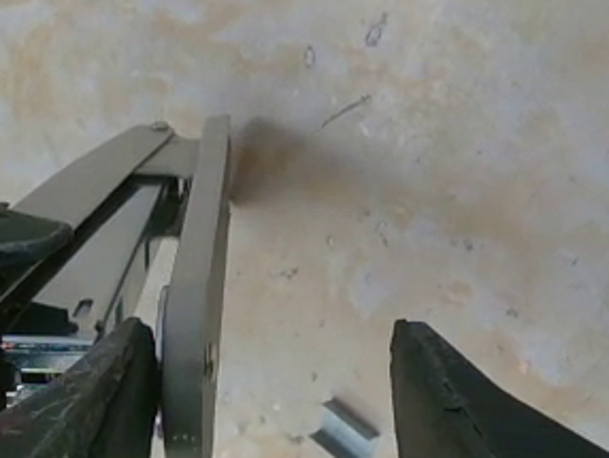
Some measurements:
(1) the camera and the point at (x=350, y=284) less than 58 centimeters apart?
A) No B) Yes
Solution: B
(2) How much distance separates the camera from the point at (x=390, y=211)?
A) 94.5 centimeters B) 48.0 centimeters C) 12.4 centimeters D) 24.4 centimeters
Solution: D
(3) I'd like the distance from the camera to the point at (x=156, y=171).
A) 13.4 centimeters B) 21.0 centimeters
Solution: B
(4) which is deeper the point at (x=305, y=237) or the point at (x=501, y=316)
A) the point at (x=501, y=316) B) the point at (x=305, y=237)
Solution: B
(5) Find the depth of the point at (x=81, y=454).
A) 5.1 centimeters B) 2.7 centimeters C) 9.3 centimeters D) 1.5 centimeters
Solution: C
